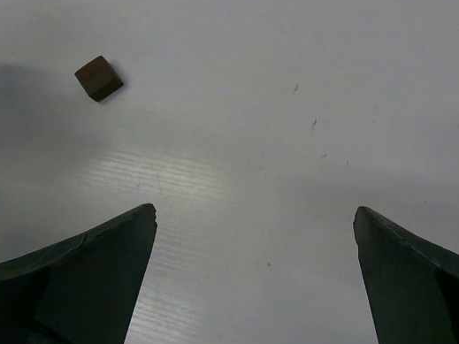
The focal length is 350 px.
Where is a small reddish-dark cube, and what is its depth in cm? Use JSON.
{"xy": [98, 79], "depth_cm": 30.1}
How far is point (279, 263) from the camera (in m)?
0.275
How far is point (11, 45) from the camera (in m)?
0.332
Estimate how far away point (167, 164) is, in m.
0.297
